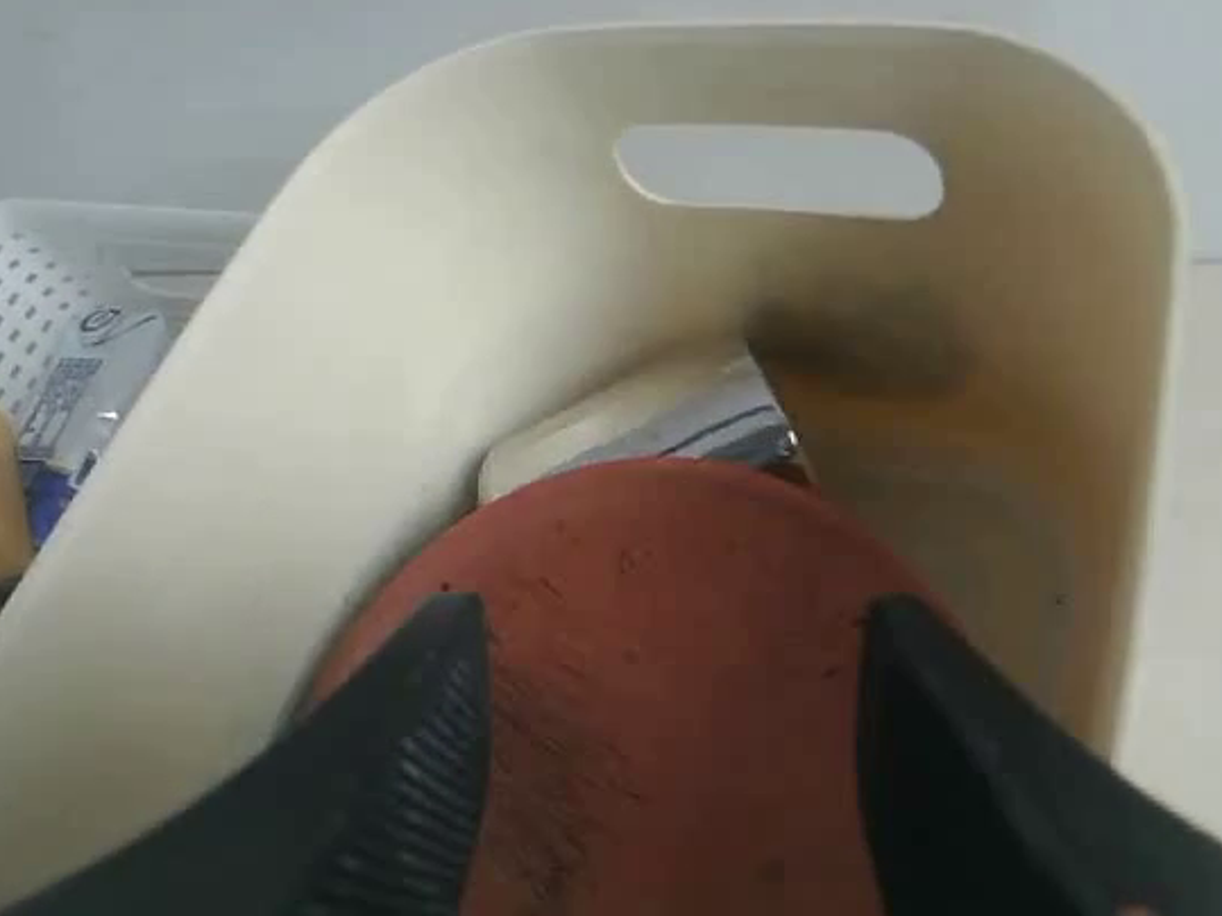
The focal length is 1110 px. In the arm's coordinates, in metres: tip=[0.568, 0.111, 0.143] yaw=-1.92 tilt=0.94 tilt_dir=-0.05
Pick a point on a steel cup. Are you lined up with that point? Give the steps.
Steel cup: pixel (681, 429)
Going straight down, the gripper lands at: (850, 795)
Error right in the image ≈ -0.036 m
Error up in the image ≈ 0.083 m
Image right, in the arm's axes = (cos(yaw), sin(yaw)) = (cos(-1.92), sin(-1.92)) = (-0.342, -0.940)
Image up, in the arm's axes = (-sin(yaw), cos(yaw)) = (0.940, -0.342)
Move = error right · image right + error up · image up = -0.036 · (-0.342, -0.940) + 0.083 · (0.940, -0.342) = (0.090, 0.005) m
Target = tip + move = (0.568, 0.111) + (0.090, 0.005) = (0.658, 0.116) m
Length of the move = √(0.090² + 0.005²) = 0.090 m
Lined up (within 0.02 m)? 0.090 ≥ 0.02, so no
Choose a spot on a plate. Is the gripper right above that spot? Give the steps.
Plate: pixel (676, 706)
Going straight down, the gripper lands at: (850, 795)
Error right in the image ≈ -0.032 m
Error up in the image ≈ 0.017 m
Image right, in the arm's axes = (cos(yaw), sin(yaw)) = (cos(-1.92), sin(-1.92)) = (-0.342, -0.940)
Image up, in the arm's axes = (-sin(yaw), cos(yaw)) = (0.940, -0.342)
Move = error right · image right + error up · image up = -0.032 · (-0.342, -0.940) + 0.017 · (0.940, -0.342) = (0.027, 0.024) m
Target = tip + move = (0.568, 0.111) + (0.027, 0.024) = (0.595, 0.135) m
Length of the move = √(0.027² + 0.024²) = 0.036 m
Lined up (within 0.02 m)? 0.036 ≥ 0.02, so no
